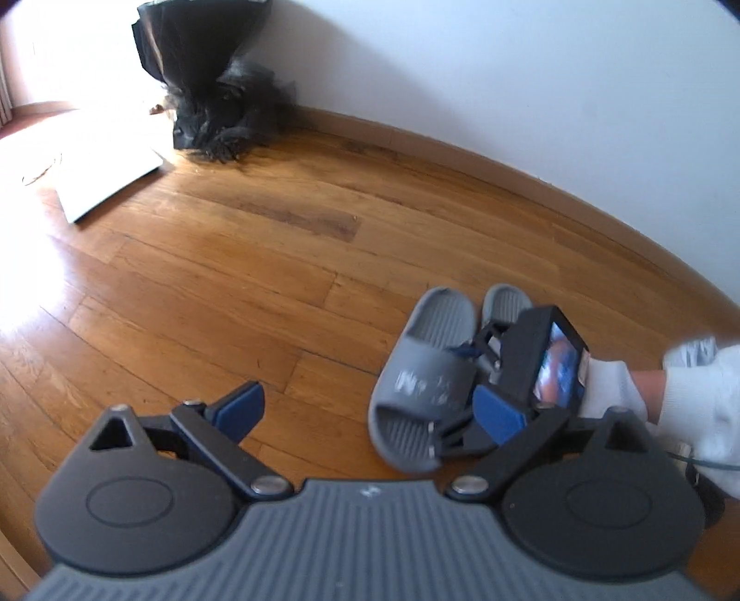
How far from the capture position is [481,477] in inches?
2.54

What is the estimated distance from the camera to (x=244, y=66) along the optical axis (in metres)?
0.636

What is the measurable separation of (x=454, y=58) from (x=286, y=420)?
677 millimetres

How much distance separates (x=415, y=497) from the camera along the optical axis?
59 millimetres

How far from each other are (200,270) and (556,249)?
651 mm

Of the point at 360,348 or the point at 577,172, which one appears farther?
the point at 577,172

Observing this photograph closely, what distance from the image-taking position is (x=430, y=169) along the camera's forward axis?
27.94 inches

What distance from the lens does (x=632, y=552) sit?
3.6 cm

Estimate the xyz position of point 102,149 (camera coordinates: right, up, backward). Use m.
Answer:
(-0.746, 0.425, -0.638)

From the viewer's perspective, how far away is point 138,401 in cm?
36.8

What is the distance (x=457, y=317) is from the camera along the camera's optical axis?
1.600ft

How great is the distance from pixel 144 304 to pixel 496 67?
733 millimetres

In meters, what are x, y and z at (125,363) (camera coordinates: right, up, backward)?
(-0.358, -0.076, -0.389)

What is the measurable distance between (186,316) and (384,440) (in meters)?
0.320

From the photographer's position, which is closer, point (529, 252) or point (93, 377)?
point (93, 377)

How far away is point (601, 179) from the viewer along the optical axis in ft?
2.019

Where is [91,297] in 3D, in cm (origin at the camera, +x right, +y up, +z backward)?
(-47.1, 1.9, -42.5)

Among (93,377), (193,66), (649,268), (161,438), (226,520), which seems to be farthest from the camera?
(649,268)

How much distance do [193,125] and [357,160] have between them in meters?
0.396

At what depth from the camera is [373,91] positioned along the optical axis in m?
0.640

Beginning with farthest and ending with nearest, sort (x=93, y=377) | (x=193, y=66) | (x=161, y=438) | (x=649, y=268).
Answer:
(x=649, y=268) → (x=193, y=66) → (x=93, y=377) → (x=161, y=438)

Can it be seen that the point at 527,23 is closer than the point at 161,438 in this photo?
No

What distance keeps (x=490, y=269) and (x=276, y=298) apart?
1.141 feet
